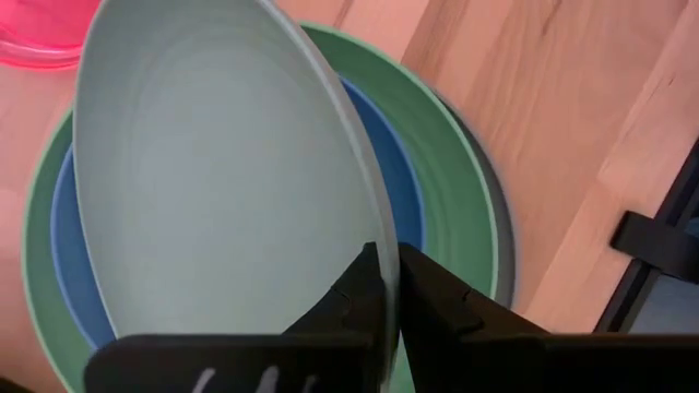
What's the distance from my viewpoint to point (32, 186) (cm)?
18.3 centimetres.
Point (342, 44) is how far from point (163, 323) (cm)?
16.1 centimetres.
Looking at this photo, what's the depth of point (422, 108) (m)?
0.190 metres.
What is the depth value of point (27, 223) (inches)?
7.2 inches.
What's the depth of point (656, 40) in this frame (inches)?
8.4 inches.
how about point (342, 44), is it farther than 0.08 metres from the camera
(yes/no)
Yes.
